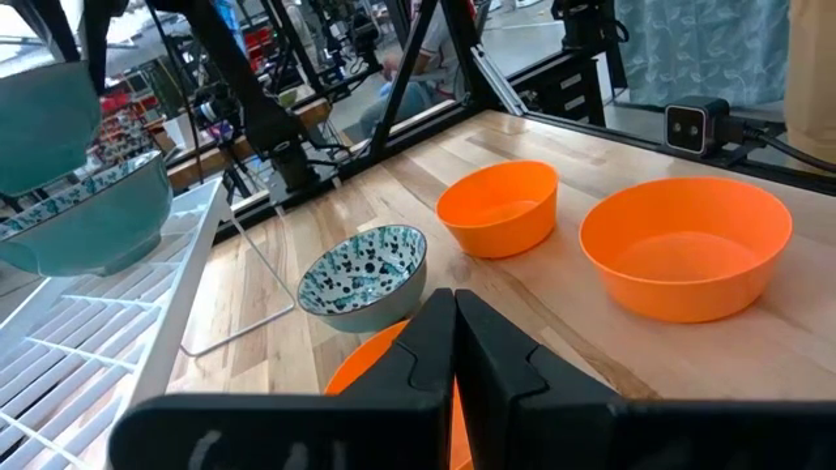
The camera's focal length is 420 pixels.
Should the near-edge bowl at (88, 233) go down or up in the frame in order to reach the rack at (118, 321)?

Down.

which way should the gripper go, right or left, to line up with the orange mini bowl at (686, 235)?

Right.

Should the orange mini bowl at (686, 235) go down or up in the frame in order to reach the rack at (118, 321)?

Down.

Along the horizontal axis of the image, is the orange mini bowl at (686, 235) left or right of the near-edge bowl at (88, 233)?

Right.

